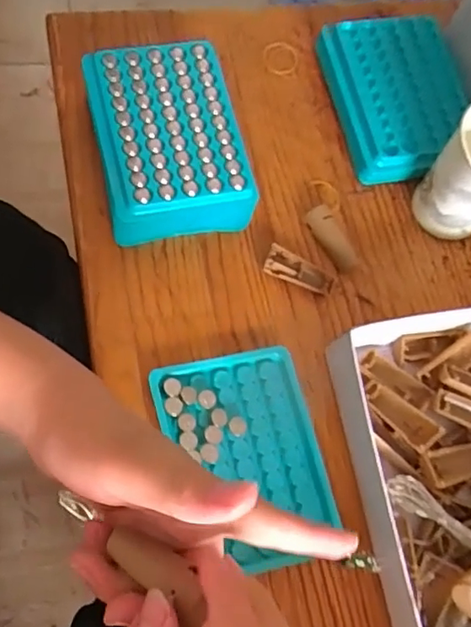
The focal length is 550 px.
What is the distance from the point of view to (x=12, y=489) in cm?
78.0

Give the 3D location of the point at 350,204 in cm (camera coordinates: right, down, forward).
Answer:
(7.8, -7.7, 43.4)

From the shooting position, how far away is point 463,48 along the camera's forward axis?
47.8 centimetres

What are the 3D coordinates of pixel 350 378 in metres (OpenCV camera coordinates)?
(0.069, 0.044, 0.371)

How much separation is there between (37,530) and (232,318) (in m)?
0.588

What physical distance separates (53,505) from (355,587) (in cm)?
58.0

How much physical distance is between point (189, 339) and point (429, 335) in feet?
0.524

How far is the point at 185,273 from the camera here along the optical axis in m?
0.382

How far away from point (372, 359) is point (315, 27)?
0.284 m

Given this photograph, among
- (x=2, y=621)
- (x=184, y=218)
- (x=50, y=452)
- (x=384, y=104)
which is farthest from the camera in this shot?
(x=2, y=621)

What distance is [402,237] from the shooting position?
0.438 meters

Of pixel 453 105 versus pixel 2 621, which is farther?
pixel 2 621

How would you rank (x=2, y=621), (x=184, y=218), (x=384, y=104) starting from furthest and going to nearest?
(x=2, y=621), (x=384, y=104), (x=184, y=218)

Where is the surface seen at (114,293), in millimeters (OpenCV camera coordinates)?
(-83, -12, 361)

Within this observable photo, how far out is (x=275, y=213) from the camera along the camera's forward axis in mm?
414

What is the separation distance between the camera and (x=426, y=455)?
1.176 ft

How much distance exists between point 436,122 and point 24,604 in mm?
755

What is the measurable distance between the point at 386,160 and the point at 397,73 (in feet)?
0.253

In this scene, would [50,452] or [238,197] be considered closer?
[50,452]

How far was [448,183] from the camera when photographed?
0.400 metres

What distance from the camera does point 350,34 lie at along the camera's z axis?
46.5 cm

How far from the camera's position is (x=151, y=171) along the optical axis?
0.354m

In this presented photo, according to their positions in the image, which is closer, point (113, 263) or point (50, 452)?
point (50, 452)
